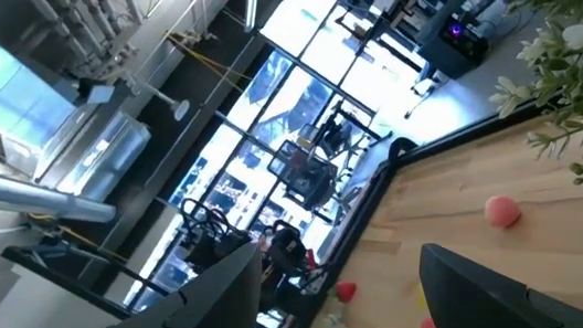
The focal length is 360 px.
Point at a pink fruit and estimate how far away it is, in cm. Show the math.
Pixel: (502, 213)
Edge pixels: (491, 198), (511, 224)
Span in the image = √((511 − 491)² + (224 − 198)²) = 33 px
Physical span ≈ 3.3 cm
Distance from the camera = focal length × physical span / span in the image = 360 × 3.3 / 33 = 36.0 cm
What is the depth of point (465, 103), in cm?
320.6
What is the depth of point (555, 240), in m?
0.310
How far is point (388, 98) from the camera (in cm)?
422.2
